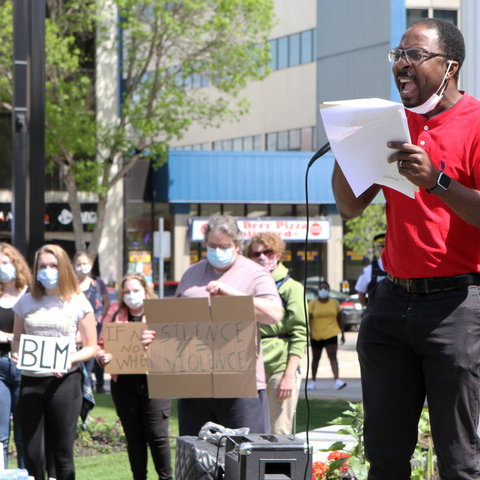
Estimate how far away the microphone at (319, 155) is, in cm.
611.7
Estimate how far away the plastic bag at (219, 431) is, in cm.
825.4
